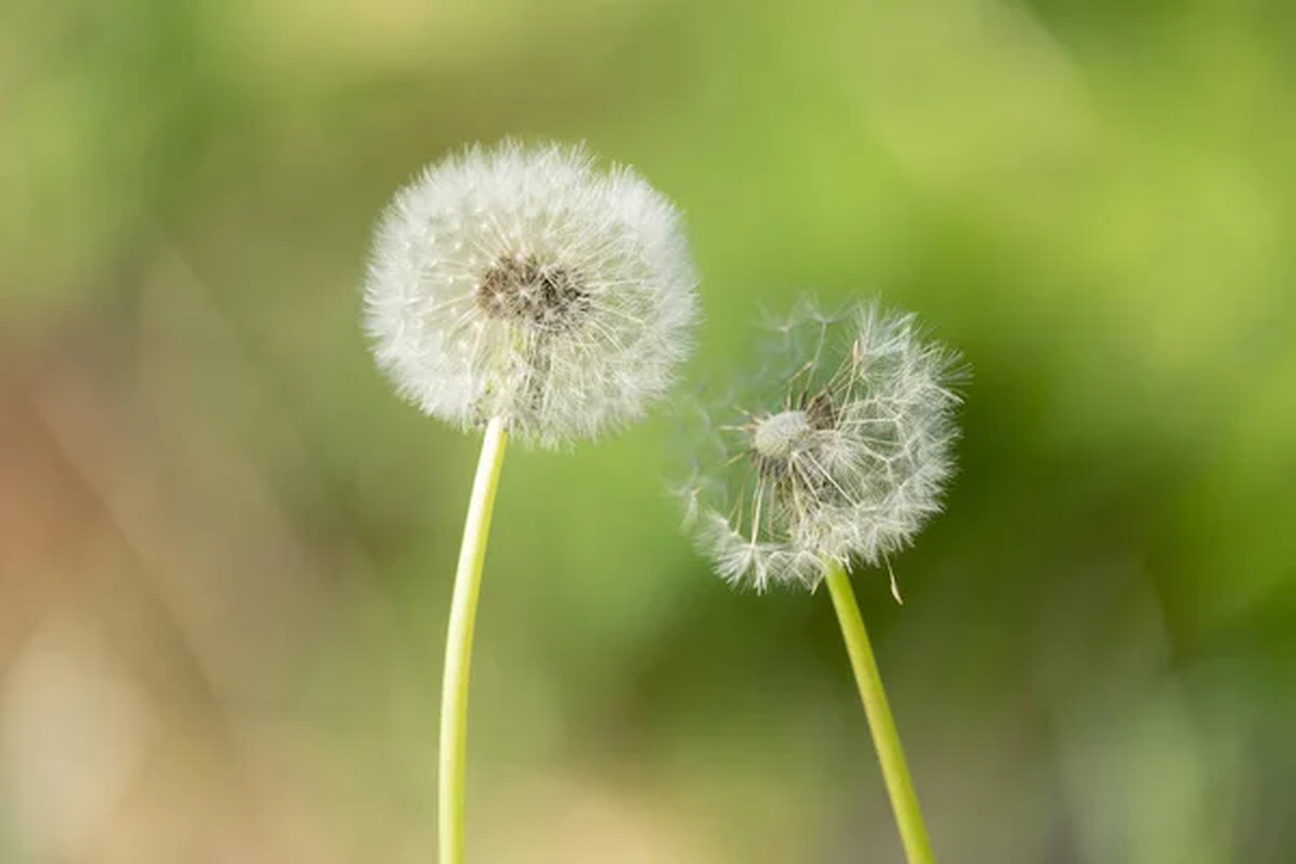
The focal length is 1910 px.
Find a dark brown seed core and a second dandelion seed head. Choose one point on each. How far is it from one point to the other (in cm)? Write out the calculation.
Dark brown seed core: at (532, 292), depth ≈ 25.1 cm
Second dandelion seed head: at (830, 452), depth ≈ 25.2 cm
Gap across the image ≈ 4.5 cm
Depth gap = 25.2 - 25.1 = 0.1 cm
Straight-line distance = sqrt(gap across the image^2 + depth gap^2) = sqrt(4.5^2 + 0.1^2) = 4.5 cm
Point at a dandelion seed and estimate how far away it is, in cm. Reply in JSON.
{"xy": [530, 294], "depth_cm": 25.1}
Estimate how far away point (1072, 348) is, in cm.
30.9
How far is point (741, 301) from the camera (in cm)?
32.4
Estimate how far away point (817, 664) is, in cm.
32.0
